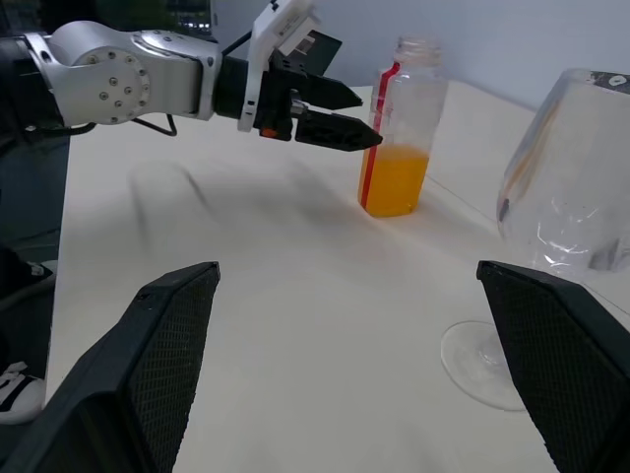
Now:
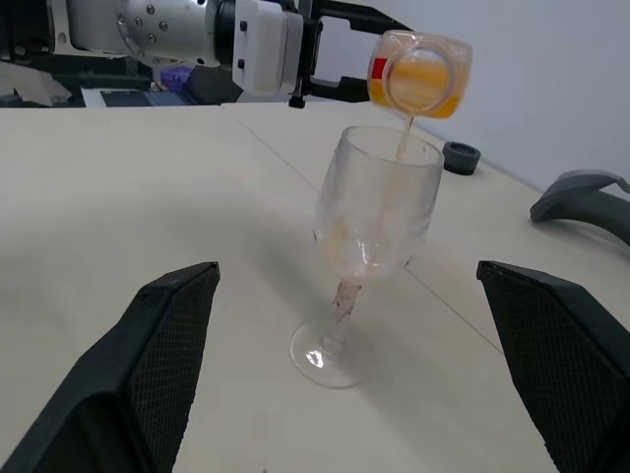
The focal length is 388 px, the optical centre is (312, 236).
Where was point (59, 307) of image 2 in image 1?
hidden
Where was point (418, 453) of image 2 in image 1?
out of view
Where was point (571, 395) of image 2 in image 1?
on the gripper
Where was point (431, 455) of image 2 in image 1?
out of view
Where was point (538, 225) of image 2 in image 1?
out of view
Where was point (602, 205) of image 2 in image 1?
out of view
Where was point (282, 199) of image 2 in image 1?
hidden
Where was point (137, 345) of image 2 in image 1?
on the gripper
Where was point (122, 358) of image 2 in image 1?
on the gripper
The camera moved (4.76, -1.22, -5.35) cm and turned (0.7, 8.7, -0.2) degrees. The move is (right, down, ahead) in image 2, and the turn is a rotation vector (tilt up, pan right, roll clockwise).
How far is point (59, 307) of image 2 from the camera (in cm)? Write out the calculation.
Same point in image 1: hidden, so can't triangulate
Estimated depth ≈ 30.0 cm
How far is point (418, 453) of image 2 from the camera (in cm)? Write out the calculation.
Same point in image 1: out of view, so can't triangulate
Estimated depth ≈ 24.8 cm
